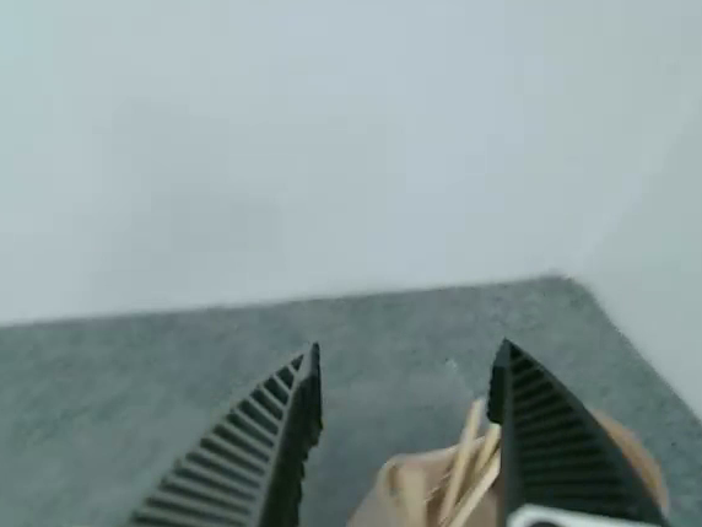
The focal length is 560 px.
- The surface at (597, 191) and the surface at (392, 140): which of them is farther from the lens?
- the surface at (597, 191)
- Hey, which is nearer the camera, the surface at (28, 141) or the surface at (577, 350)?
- the surface at (28, 141)
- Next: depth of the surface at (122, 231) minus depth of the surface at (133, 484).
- 0.109 metres
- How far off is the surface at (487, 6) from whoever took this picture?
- 0.381 metres
